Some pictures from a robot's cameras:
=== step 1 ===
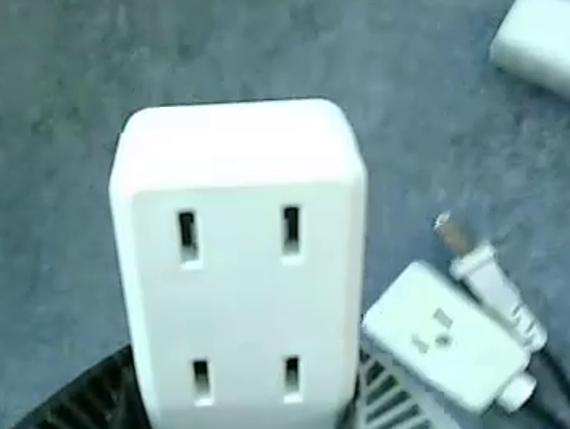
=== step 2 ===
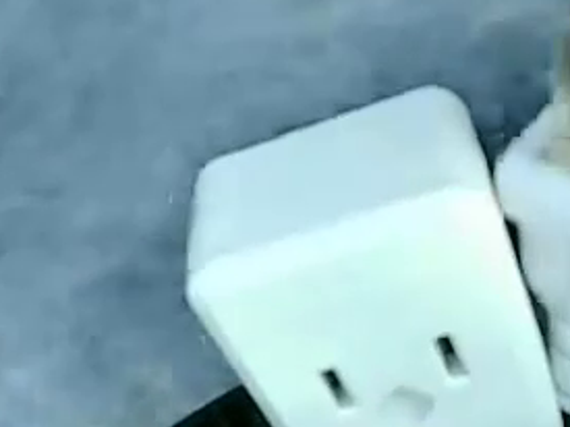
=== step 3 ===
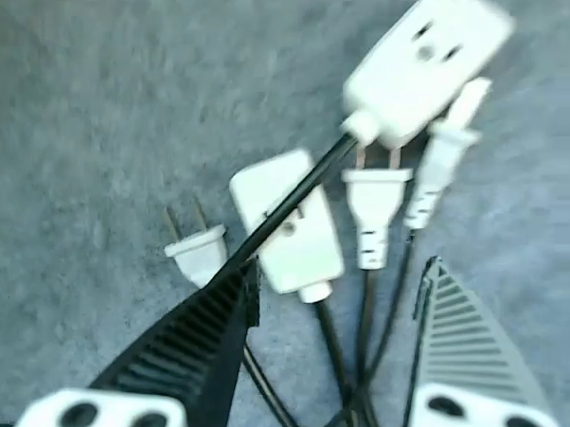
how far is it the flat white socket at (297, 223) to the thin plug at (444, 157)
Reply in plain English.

Straight line: 54 millimeters.

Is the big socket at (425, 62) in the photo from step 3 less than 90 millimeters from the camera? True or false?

False

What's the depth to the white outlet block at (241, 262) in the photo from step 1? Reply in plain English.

Maybe 102 millimeters.

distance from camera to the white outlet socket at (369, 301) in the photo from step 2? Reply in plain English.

Depth: 100 millimeters.

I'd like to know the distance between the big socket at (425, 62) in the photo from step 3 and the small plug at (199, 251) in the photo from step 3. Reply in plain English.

105 millimeters

